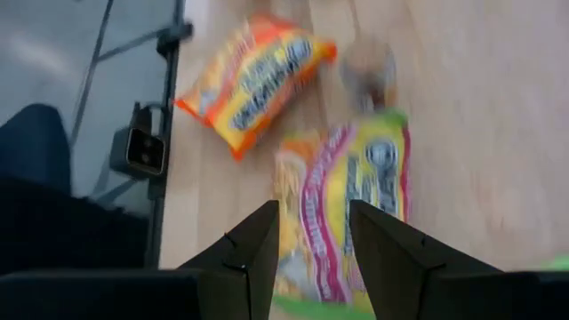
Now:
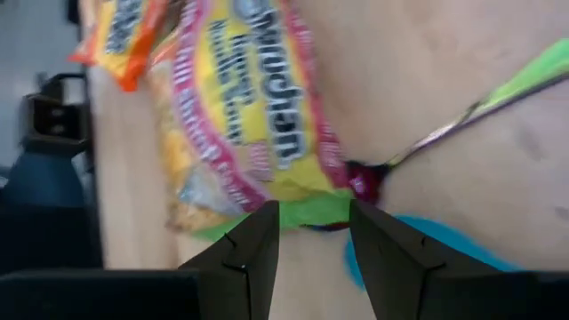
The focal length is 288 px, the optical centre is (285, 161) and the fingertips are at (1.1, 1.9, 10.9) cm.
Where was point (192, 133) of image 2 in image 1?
[311, 231]
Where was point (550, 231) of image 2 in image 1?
out of view
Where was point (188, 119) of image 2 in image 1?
[311, 219]
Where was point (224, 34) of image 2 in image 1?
[357, 169]
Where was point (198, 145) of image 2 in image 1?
[313, 241]
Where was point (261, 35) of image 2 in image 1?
[385, 181]
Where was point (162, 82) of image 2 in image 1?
[288, 172]
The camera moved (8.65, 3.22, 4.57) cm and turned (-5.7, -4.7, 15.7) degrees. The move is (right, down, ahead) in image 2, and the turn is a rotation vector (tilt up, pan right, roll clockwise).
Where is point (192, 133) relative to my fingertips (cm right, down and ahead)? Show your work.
Same point in image 1: (311, 231)
Lens distortion: small
Corrected for the turn = (311, 231) rotated by (5.7, 4.7, -15.7) degrees = (348, 190)
Disparity in x = 348 - 192 = 156 px
Pixels from centre = 348 - 285 = 63 px
Depth = (focal length * move right - pixels from centre * move ahead) / disparity = (288 * 8.65 - 63 * 4.57) / 156 = (2491.2 - 287.91) / 156 = 2203.29 / 156 = 14.1 cm
Right of the camera = (x - centre x) * depth / focal length = (192 - 285) * 14.1 / 288 = -4.6 cm
Down from the camera = (y - centre y) * depth / focal length = (133 - 161) * 14.1 / 288 = -1.4 cm
Offset = (right, down, depth) - fingertips = (-4.6, -1.4, 14.1) - (1.1, 1.9, 10.9) = (-5.7, -3.3, 3.2) cm
Between the fingers? no
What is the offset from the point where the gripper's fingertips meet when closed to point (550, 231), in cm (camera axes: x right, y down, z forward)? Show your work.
Same point in image 1: out of view, so can't triangulate
Estimated depth ~ 9.9 cm
Right of the camera = (x - centre x) * depth / focal length = (550 - 285) * 9.9 / 288 = 9.1 cm
Down from the camera = (y - centre y) * depth / focal length = (231 - 161) * 9.9 / 288 = 2.4 cm
Offset = (right, down, depth) - fingertips = (9.1, 2.4, 9.9) - (1.1, 1.9, 10.9) = (8.0, 0.5, -1.0) cm
Between the fingers? no
